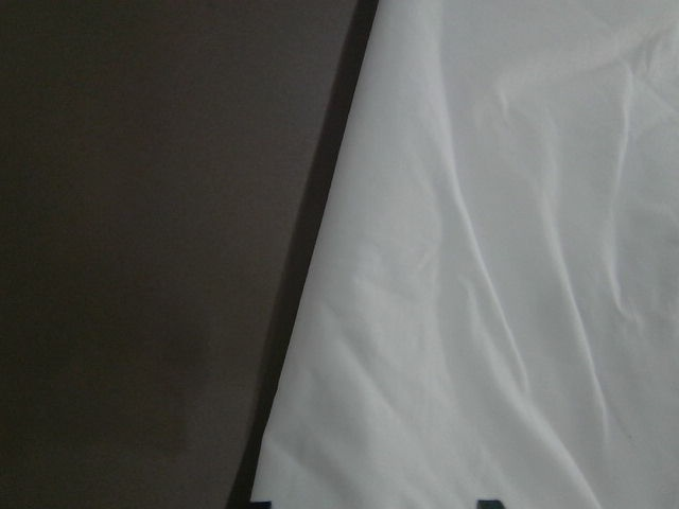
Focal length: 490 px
Input: Of the two, the surface at (x=611, y=161) and the surface at (x=144, y=165), which one is farther back? Use a full sentence.
Output: Out of the surface at (x=611, y=161) and the surface at (x=144, y=165), the one further from the camera is the surface at (x=611, y=161).
Input: Measure the straight-line distance from the surface at (x=253, y=318) to the surface at (x=258, y=17). No need to be exact. Use a full sentence.
Output: The surface at (x=258, y=17) lies at a distance from the surface at (x=253, y=318) of about 130 mm.
Input: what is distance of the surface at (x=206, y=84) to the camera
No need to be exact. Use a full sentence.
Output: Looking through the camera, the surface at (x=206, y=84) is about 200 mm away.
Input: If I'm looking through this camera, how far away is the surface at (x=258, y=17)? No need to be exact. Use a full sentence.
Output: The distance from the camera to the surface at (x=258, y=17) is 215 mm.
Input: What depth would a depth sensor at the camera report for the surface at (x=25, y=252)? No need to be exact. Use a full sentence.
Output: The z-distance from the camera to the surface at (x=25, y=252) is 163 mm.
Input: Using depth, how far is the surface at (x=25, y=252) from the surface at (x=144, y=165)? No need to be exact. Reply in plain English.
Output: Straight-line distance, the surface at (x=25, y=252) to the surface at (x=144, y=165): 50 mm.
Input: Need depth of the surface at (x=253, y=318) from the camera. No need to be exact. Use a full sentence.
Output: The z-distance from the camera to the surface at (x=253, y=318) is 196 mm.
